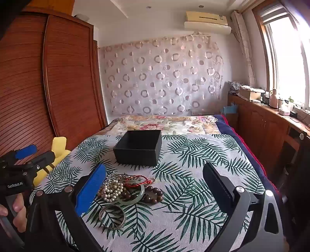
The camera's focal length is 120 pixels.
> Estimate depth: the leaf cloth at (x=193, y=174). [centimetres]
That's 28.5 centimetres.
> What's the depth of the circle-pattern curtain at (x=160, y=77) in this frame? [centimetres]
200.2 centimetres, roughly.
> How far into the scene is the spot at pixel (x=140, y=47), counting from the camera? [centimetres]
It's roughly 181.0 centimetres from the lens.
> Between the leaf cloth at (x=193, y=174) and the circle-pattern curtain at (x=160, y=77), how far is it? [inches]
It comes to 79.8 inches.
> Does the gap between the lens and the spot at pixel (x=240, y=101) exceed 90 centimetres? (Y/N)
Y
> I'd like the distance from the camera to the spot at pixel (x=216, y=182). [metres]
Looks like 0.076 metres.
